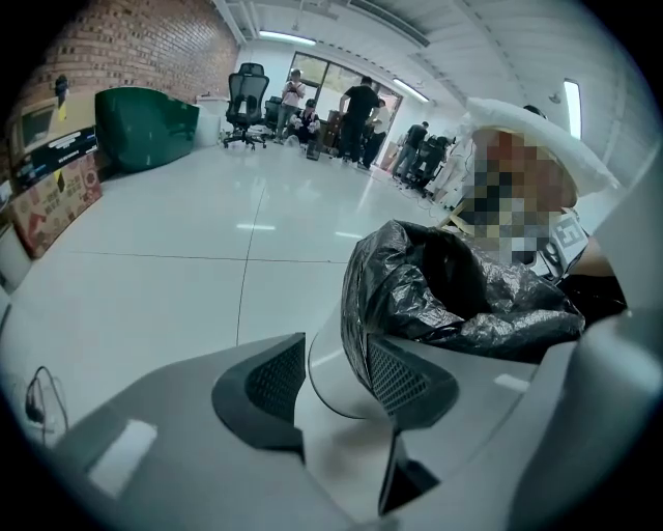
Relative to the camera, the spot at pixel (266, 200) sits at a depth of 76.5 cm.
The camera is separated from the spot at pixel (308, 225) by 70.0 cm.
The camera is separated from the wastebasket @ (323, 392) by 26.3 cm.
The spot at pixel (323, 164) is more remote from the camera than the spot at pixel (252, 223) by 149.9 cm.
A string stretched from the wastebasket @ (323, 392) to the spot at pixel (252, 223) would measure 61.9 cm.
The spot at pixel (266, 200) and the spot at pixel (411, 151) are 363.0 cm apart.
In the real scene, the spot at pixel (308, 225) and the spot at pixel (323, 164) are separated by 186.9 cm, point to point.
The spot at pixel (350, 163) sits 285.6 cm from the camera.
